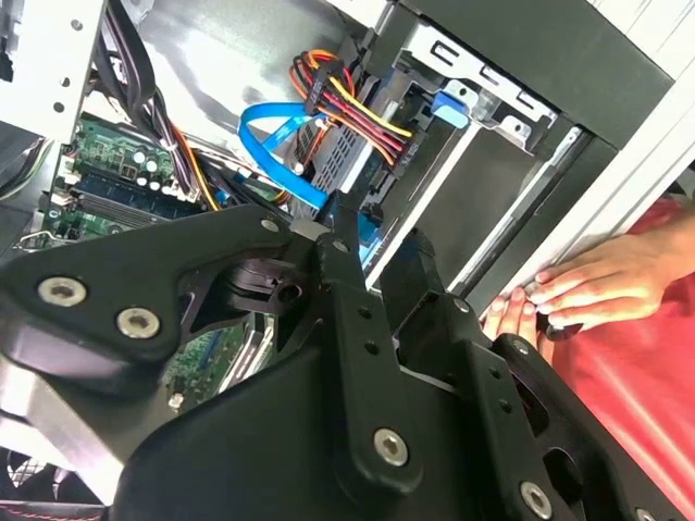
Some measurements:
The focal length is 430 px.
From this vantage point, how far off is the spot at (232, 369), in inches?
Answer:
I'd estimate 14.2 in.
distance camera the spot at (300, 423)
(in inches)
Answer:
Looks like 2.8 in.
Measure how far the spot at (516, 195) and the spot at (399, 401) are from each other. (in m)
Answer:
Best guess: 0.178 m.
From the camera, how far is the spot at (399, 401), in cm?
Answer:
Roughly 7.4 cm.
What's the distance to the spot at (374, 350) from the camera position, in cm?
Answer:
Estimated at 8.4 cm.
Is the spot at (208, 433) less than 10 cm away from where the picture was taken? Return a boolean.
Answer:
true
